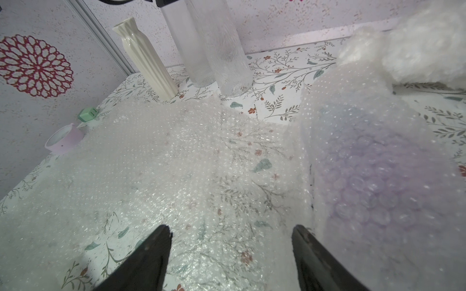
**Is the vase near (139, 50) narrow enough for gripper fingers that max out at 10 cm?**
yes

**To get the vase near (139, 50) to the horizontal middle of the wrist-camera image, which way does it need to be moved sideways?**
right

